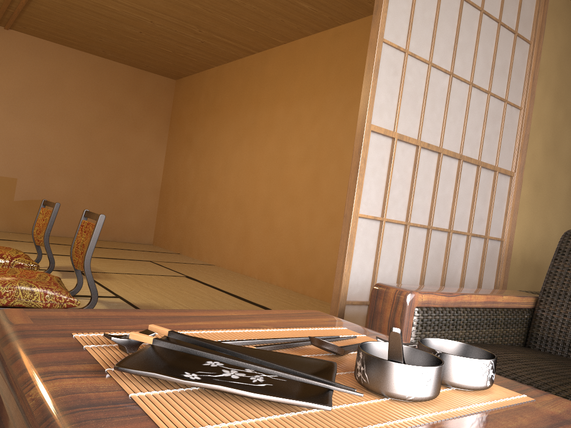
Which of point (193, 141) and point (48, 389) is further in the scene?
point (193, 141)

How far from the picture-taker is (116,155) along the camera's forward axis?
7000mm

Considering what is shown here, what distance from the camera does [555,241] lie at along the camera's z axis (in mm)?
2595

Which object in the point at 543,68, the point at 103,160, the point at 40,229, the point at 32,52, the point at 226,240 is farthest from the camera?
the point at 103,160

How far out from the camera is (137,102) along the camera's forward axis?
711cm

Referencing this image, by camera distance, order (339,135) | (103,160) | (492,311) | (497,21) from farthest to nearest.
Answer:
(103,160)
(339,135)
(497,21)
(492,311)

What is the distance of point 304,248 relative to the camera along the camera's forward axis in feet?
15.1

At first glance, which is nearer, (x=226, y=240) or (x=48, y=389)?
(x=48, y=389)

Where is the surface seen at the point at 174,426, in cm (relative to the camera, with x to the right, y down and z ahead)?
(-8, 14, 34)

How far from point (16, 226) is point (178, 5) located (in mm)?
3626

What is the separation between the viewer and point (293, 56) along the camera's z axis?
16.7 ft

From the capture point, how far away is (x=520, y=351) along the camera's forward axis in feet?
4.15

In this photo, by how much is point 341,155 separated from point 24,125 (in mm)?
4319

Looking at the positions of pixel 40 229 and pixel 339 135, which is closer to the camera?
pixel 40 229

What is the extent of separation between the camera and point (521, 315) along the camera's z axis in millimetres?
1504

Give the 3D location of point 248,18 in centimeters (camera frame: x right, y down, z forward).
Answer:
(-35, -195, 468)

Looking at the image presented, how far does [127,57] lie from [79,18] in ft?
4.03

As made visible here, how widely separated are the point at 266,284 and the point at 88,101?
12.6 feet

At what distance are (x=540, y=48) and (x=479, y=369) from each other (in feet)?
7.02

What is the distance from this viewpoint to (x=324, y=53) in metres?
4.69

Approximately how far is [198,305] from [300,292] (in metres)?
1.46

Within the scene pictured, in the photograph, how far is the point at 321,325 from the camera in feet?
2.50

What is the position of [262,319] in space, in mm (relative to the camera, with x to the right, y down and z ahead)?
(-35, 143, 740)
